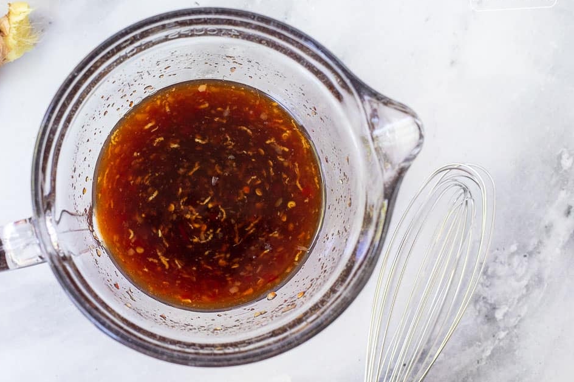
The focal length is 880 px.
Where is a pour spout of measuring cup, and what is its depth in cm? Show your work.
Pixel: (392, 133)
Edge pixels: (365, 85), (403, 173)
Span in the image = sqrt((403 - 365)^2 + (173 - 85)^2) = 96 px
Physical span: about 4.9 cm
Depth = focal length * physical span / span in the image = 880 * 4.9 / 96 = 44.9 cm
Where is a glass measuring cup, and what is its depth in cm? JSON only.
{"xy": [248, 59], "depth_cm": 48.3}
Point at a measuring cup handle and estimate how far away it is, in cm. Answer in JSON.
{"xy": [8, 247], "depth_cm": 44.9}
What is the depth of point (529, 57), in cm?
53.8
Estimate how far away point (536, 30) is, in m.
0.539
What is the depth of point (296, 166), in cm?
48.8
